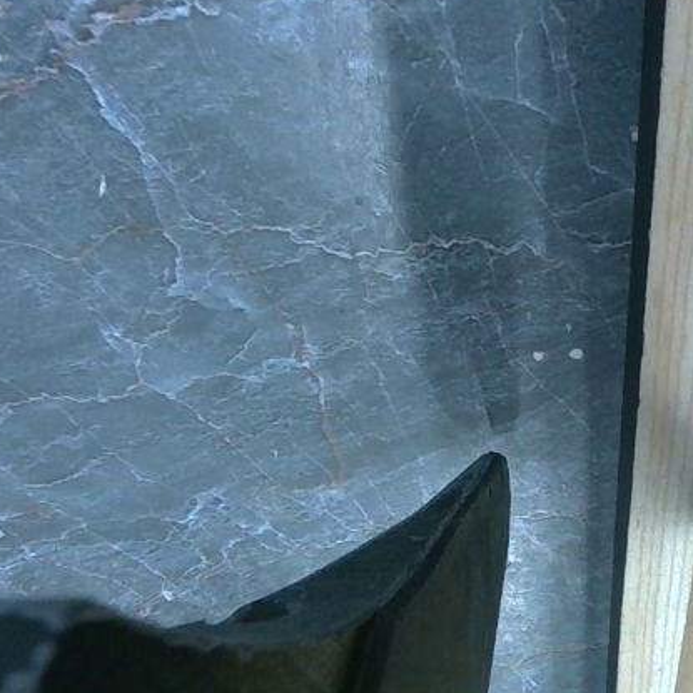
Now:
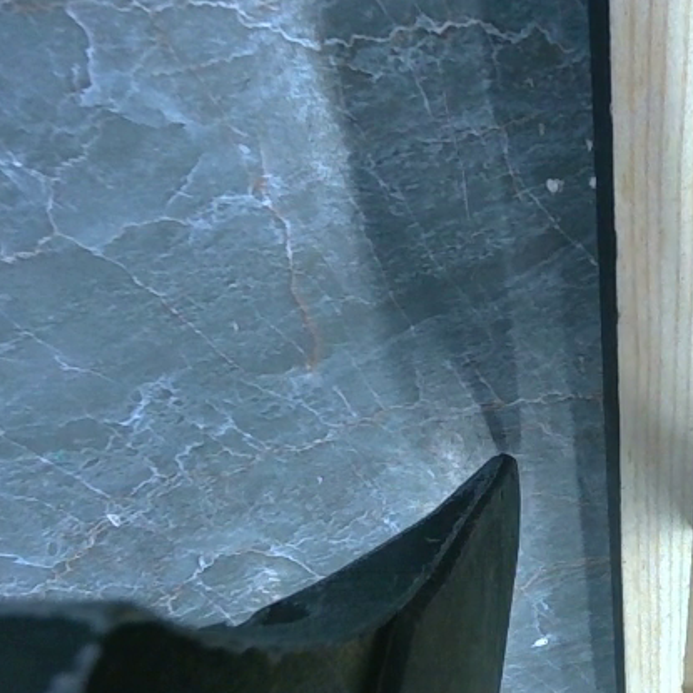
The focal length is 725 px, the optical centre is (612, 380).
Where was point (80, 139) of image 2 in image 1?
[165, 318]
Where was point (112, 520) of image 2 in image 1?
[166, 595]
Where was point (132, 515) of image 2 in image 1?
[182, 592]
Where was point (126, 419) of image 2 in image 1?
[183, 519]
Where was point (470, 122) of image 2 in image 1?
[470, 310]
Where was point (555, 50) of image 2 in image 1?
[539, 260]
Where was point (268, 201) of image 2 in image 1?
[306, 363]
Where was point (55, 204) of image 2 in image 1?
[142, 362]
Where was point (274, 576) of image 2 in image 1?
hidden
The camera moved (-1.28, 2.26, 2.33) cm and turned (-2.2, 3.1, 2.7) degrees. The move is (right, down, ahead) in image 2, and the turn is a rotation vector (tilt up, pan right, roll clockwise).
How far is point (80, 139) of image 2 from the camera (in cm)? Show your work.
In image 1: (165, 318)
Lens distortion: too large to triangulate
Depth ≈ 10.3 cm
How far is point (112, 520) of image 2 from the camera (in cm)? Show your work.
In image 1: (166, 595)
Lens distortion: small
With the camera's turn undone = (166, 595) rotated by (2.2, -3.1, -2.7) degrees = (126, 594)
Disparity in y = 594 − 520 = 74 px
Pixels from centre = 594 − 380 = 214 px
Depth = (focal length × move down − pixels from centre × move ahead) / disparity = (725 × 2.26 − 214 × 2.33) / 74 = (1638.5 − 498.62) / 74 = 1139.88 / 74 = 15.4 cm
